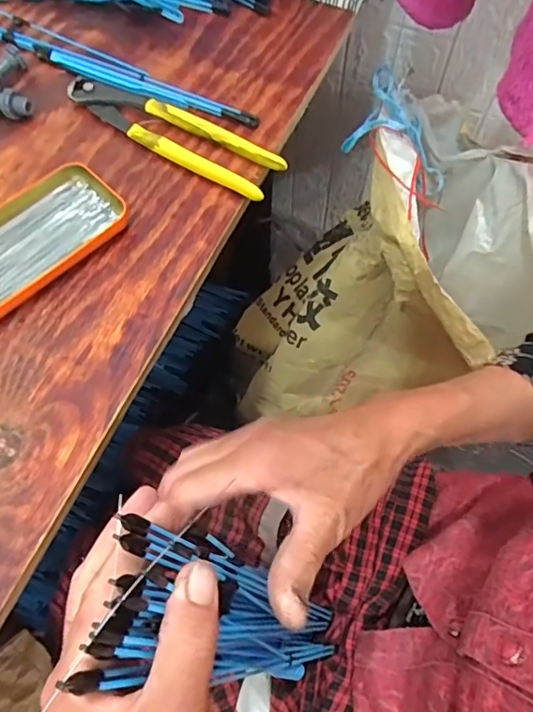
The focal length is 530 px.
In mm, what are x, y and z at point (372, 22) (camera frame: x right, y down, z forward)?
(158, -498, 788)

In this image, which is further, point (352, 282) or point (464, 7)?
point (352, 282)

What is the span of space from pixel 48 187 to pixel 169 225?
10.0cm

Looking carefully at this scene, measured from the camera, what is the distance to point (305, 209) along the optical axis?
122.3cm

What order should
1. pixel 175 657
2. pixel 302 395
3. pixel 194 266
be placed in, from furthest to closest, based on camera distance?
pixel 302 395 > pixel 194 266 > pixel 175 657

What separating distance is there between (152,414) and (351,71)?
2.242ft

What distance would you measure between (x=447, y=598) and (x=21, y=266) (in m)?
0.406

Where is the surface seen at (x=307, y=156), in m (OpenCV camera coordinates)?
(0.083, -0.406, 1.076)

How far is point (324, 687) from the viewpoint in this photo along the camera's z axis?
440mm

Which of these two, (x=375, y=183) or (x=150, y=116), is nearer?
(x=150, y=116)

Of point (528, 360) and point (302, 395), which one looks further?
point (302, 395)

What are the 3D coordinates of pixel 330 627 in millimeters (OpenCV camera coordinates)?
(59, 249, 483)

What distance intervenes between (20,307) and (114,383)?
0.329 ft

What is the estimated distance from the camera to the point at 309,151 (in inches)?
41.81

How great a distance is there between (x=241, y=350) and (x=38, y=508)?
0.691m

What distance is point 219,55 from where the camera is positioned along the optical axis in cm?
51.6

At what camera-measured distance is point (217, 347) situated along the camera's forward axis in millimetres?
1032

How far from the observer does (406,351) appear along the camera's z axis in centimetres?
82.8

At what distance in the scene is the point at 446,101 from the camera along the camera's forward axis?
0.796m

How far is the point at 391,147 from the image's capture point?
600mm

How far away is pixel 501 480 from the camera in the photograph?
1.715ft

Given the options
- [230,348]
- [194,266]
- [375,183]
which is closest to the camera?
[194,266]

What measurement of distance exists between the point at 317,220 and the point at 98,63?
2.547ft
